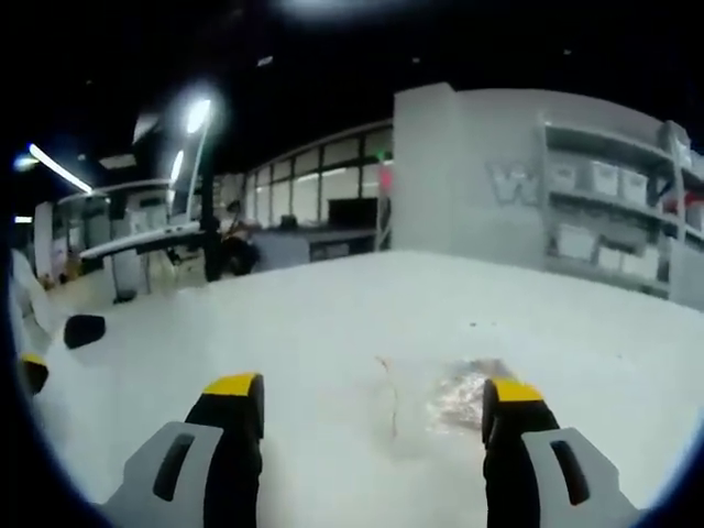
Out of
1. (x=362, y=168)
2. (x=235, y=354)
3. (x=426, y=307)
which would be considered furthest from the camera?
(x=362, y=168)

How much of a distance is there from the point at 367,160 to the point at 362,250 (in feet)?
5.86

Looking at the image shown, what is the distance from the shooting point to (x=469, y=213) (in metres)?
2.27

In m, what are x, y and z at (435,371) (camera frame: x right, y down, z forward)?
(0.064, 0.094, 0.204)

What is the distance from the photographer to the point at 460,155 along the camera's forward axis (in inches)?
85.50

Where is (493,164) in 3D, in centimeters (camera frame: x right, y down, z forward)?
(134.3, -116.4, 204.5)

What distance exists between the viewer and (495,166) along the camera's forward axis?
2.04 meters

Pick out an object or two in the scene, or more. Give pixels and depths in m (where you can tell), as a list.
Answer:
- clear resealable bag [440, 402]
- white table [330, 319]: 0.316 m

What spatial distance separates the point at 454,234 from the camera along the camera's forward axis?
7.816 feet

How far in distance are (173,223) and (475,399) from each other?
53.7 centimetres

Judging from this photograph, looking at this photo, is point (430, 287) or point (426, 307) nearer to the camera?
point (426, 307)

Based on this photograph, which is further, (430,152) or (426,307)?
(430,152)

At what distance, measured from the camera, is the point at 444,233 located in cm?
242.6

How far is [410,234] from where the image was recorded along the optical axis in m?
2.58

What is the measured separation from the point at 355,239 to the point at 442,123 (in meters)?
1.68

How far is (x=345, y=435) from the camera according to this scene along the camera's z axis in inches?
5.13

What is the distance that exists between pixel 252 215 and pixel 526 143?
5.81 metres

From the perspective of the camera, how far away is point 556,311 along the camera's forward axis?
0.33 metres
